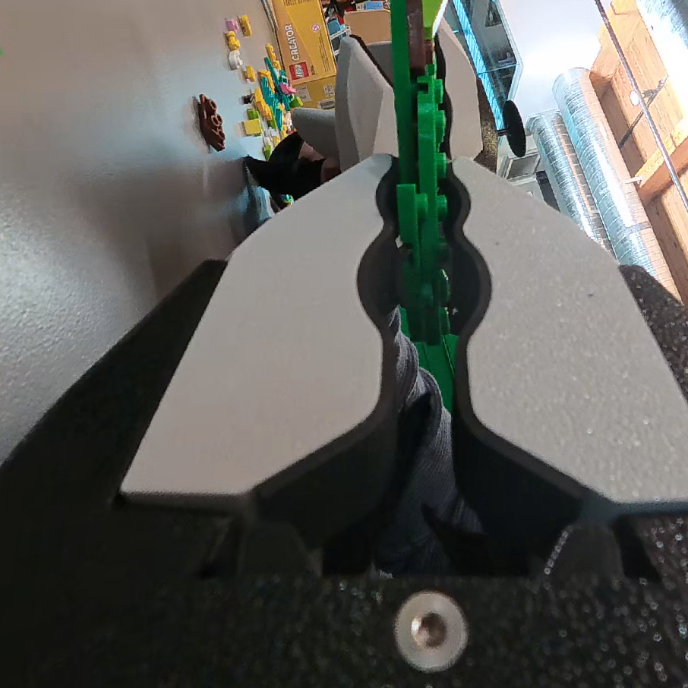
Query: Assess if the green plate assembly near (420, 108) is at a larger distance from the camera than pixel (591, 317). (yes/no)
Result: Yes
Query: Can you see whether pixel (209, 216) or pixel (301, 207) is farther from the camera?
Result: Pixel (209, 216)
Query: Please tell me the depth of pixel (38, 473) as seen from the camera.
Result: Approx. 7.5 cm
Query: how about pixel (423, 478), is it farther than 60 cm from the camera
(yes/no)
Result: No
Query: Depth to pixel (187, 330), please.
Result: Approx. 8.8 cm
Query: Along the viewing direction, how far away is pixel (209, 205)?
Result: Approx. 21.3 cm
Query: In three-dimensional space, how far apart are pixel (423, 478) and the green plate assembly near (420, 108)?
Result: Approx. 31.7 cm
